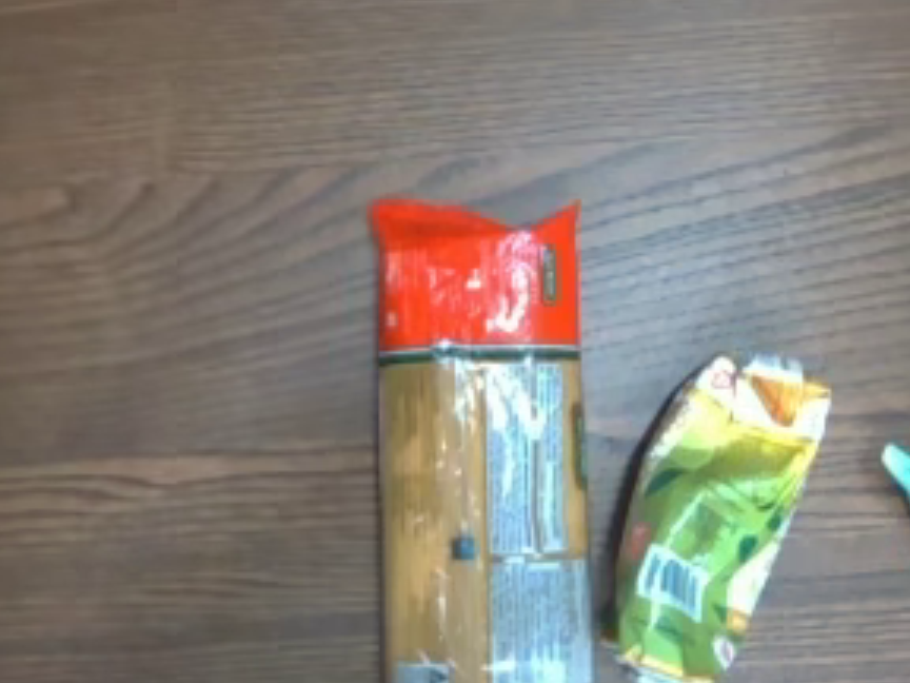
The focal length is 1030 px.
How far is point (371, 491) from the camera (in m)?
0.44
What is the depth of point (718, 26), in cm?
47.9
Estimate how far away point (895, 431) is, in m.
0.44
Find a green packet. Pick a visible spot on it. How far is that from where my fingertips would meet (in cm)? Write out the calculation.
Where the fingertips would meet: pixel (474, 597), depth ≈ 9.5 cm
Green packet: pixel (737, 434), depth ≈ 40.7 cm
Ahead = object depth - fingertip depth = 40.7 - 9.5 = 31.2 cm
Right of the fingertips ≈ 10.1 cm
Down from the fingertips ≈ 4.6 cm
Distance = √(ahead² + right² + down²) = √(31.2² + 10.1² + 4.6²) = 33.1 cm
